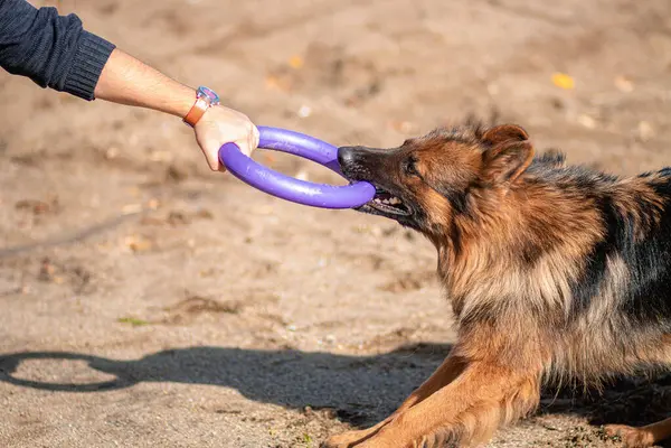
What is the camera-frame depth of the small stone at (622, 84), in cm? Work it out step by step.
Opposite edges: (614, 79), (633, 90)
Actual size across the line of sight ≈ 29.4 cm
Apparent size = sqrt((633 - 614)^2 + (90 - 79)^2) = 22 px
Focal length ≈ 860 px
Distance from the camera = focal length * actual size / apparent size = 860 * 29.4 / 22 = 1149.3 cm
